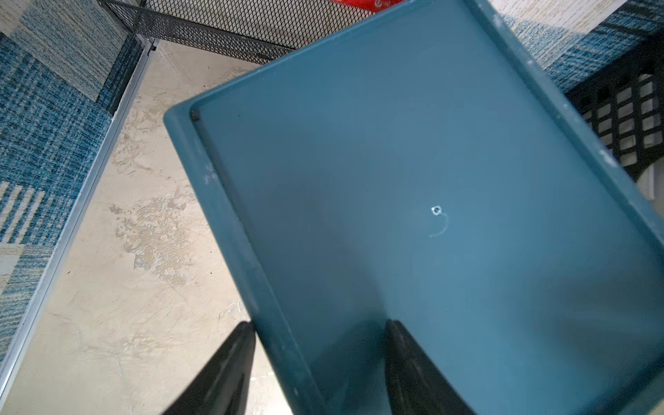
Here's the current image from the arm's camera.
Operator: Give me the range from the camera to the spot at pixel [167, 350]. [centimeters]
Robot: The depth is 26.7 centimeters.
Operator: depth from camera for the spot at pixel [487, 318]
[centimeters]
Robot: Around 9.2 centimeters.
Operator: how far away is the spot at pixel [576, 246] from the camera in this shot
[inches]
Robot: Roughly 4.0 inches.
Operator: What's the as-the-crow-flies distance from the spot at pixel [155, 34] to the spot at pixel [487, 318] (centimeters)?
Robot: My estimate is 49.9 centimeters.
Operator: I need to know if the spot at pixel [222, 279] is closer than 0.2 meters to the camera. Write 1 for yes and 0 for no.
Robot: 0
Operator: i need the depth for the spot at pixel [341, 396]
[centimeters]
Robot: I'd say 7.9 centimeters.
